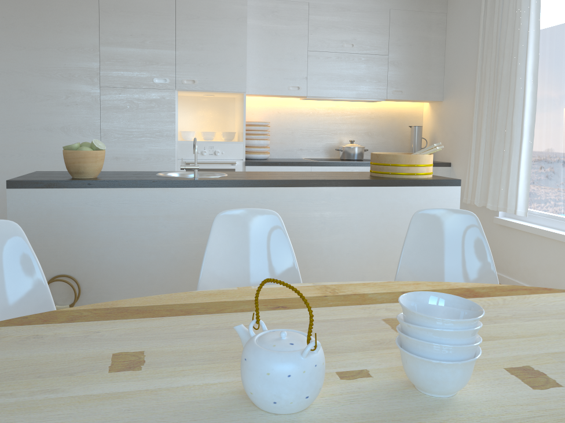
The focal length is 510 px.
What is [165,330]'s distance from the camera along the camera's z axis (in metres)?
1.22

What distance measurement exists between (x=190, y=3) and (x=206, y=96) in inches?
33.8

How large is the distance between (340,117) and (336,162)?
2.51 ft

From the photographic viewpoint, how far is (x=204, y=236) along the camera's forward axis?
8.74 ft

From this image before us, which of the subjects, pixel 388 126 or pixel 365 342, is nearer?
pixel 365 342

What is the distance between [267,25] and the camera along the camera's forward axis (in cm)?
453

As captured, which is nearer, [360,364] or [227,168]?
[360,364]

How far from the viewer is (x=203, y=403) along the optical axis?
0.90m

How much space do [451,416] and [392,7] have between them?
15.0ft

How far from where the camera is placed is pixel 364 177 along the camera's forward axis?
2.95m

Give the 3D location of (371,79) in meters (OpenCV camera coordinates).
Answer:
(0.85, -1.26, 4.82)

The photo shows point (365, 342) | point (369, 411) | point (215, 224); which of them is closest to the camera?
point (369, 411)

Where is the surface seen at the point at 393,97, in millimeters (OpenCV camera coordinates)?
(1079, -1101, 4904)

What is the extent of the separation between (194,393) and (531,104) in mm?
3646

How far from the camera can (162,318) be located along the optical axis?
4.25 feet

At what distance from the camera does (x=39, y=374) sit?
991 millimetres

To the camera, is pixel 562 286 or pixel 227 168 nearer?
pixel 562 286

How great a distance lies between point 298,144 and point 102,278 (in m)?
2.97

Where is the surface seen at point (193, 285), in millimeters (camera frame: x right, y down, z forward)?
(-462, 382, 2692)

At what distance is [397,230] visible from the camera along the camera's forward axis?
2.91 m

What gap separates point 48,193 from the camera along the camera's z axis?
96.9 inches

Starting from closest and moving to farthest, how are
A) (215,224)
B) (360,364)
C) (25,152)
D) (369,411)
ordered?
(369,411)
(360,364)
(215,224)
(25,152)

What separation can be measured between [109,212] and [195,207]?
425 millimetres
